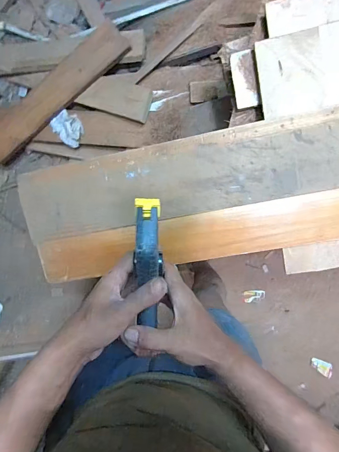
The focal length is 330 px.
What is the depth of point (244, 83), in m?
0.61
